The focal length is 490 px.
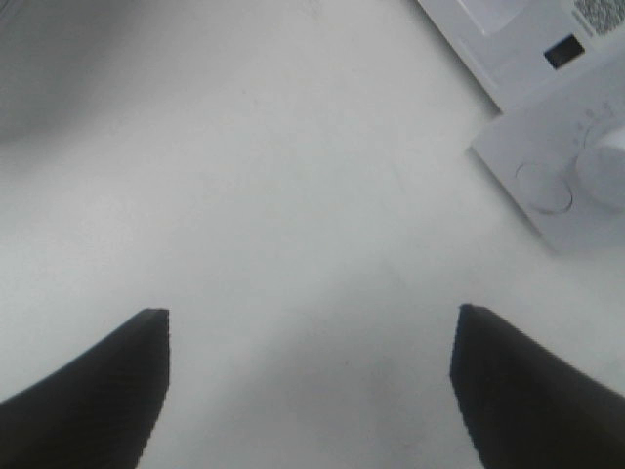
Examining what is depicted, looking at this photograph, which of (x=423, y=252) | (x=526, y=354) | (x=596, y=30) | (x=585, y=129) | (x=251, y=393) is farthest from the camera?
(x=423, y=252)

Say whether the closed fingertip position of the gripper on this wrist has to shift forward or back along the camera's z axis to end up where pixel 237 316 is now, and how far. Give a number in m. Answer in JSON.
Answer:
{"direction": "forward", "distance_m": 0.162}

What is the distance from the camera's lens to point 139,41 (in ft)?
0.989

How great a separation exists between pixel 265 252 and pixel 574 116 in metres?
0.181

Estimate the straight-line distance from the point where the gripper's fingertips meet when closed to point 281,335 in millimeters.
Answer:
171

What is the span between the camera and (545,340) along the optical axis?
1.053ft

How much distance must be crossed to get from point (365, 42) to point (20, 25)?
212mm

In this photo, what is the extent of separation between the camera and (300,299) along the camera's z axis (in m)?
0.292

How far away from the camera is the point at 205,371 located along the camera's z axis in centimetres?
27.4

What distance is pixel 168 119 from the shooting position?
0.296 meters

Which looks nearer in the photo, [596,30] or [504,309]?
[596,30]

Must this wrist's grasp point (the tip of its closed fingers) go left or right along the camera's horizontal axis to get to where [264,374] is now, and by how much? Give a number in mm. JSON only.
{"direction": "left", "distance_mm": 28}

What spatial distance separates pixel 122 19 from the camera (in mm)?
302

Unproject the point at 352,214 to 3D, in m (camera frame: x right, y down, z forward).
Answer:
(0.025, 0.000, 0.308)

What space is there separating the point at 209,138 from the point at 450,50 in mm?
170

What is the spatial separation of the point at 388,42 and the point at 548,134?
12.5 centimetres

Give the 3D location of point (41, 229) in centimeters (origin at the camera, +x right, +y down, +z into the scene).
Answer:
(-15.0, 0.8, 27.2)

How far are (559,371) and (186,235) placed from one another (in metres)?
0.231

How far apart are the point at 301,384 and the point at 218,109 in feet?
0.566

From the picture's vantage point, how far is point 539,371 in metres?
0.086

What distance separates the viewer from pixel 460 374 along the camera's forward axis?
0.117 metres

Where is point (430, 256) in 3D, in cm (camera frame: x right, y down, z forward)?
(7.6, 2.7, 31.4)

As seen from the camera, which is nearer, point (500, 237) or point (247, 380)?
point (247, 380)

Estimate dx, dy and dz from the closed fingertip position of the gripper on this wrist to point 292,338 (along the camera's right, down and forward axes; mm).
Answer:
(-12, 41, 166)

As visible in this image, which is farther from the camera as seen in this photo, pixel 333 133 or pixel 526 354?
pixel 333 133

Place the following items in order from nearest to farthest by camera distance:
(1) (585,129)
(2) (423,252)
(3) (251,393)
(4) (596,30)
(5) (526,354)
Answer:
(5) (526,354) < (4) (596,30) < (1) (585,129) < (3) (251,393) < (2) (423,252)

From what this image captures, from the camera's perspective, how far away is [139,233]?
0.281 metres
